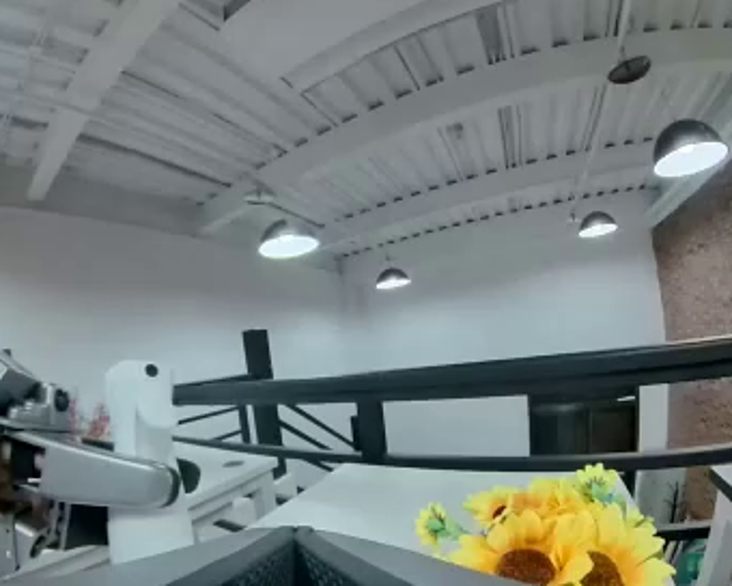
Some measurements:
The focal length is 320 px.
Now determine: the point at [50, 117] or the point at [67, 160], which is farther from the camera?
The point at [67, 160]
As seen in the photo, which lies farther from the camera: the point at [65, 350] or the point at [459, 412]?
The point at [459, 412]
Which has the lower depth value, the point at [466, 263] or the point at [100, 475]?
The point at [100, 475]
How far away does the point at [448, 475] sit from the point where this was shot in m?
0.70 m
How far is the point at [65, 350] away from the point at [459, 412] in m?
5.00 m
